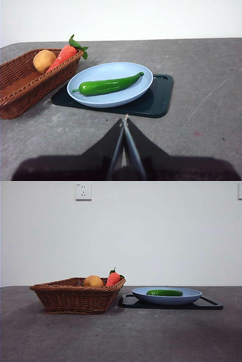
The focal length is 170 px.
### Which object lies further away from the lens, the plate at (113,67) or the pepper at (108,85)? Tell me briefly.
Looks like the plate.

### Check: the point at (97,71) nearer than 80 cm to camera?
Yes.

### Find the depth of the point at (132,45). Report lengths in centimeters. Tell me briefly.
Roughly 68.3 cm.

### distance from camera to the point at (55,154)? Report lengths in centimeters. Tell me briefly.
Maybe 26.8 cm.

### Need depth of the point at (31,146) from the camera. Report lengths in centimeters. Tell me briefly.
About 28.7 cm from the camera.

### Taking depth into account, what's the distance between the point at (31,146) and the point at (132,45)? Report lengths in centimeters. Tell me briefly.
roughly 51.7 cm

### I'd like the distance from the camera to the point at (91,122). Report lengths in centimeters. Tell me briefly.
Its depth is about 32.3 cm.

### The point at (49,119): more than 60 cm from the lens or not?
No.

